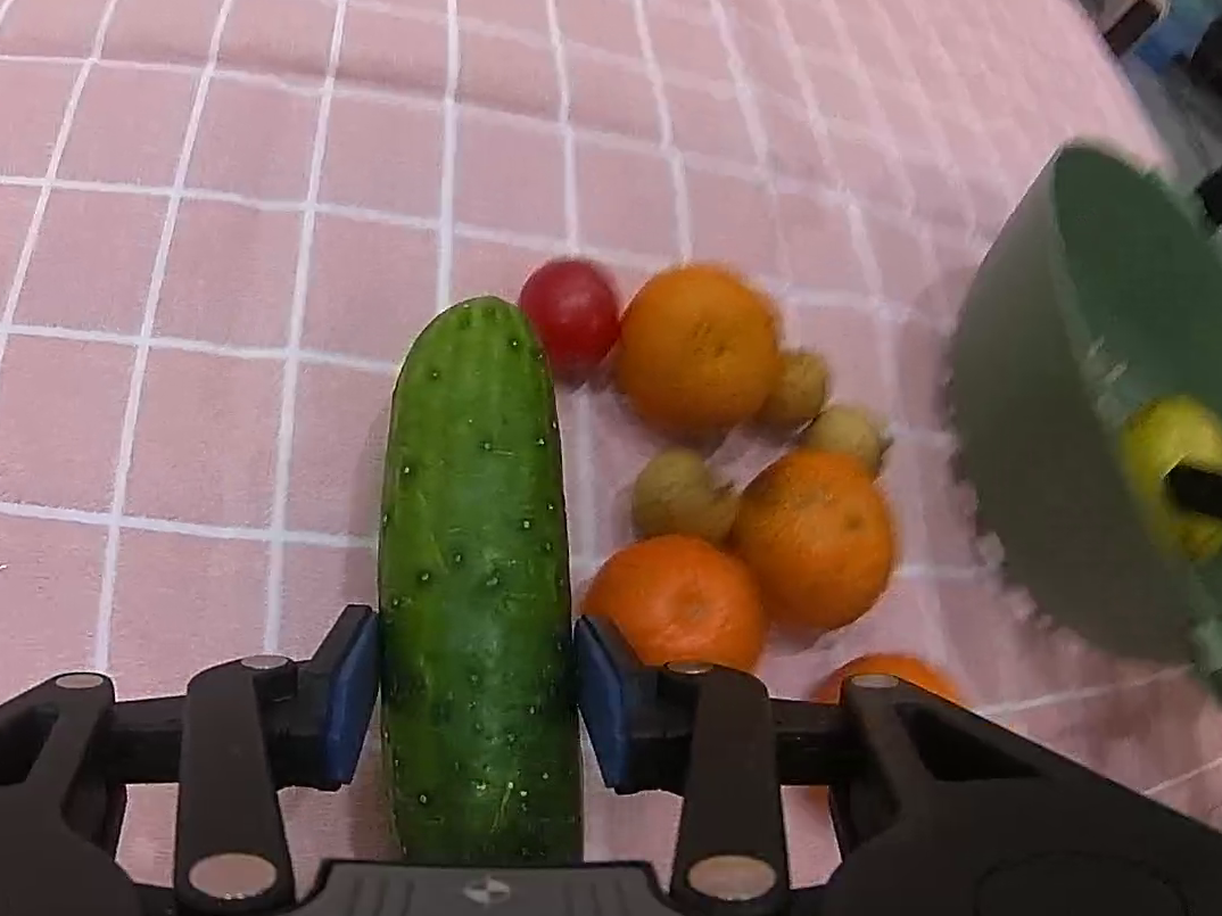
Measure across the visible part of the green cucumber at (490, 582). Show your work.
True size: about 3.2 cm
Endpoints: (378, 590), (569, 578)
Apparent size = sqrt((569 - 378)^2 + (590 - 578)^2) = 191 px
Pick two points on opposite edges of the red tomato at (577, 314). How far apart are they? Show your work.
True size: about 3.1 cm
Endpoints: (550, 261), (606, 371)
Apparent size = sqrt((606 - 550)^2 + (371 - 261)^2) = 123 px
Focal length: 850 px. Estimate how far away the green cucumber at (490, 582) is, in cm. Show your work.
Depth = focal length * true size / apparent size = 850 * 3.2 / 191 = 14.2 cm
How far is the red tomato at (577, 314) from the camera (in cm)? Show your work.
Depth = focal length * true size / apparent size = 850 * 3.1 / 123 = 21.4 cm
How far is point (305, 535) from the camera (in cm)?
19.0
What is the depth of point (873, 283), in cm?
27.5
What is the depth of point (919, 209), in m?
0.30
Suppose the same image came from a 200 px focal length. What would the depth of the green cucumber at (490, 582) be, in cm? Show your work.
Depth = focal length * true size / apparent size = 200 * 3.2 / 191 = 3.4 cm
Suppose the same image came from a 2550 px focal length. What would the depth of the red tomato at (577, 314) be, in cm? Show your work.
Depth = focal length * true size / apparent size = 2550 * 3.1 / 123 = 64.3 cm
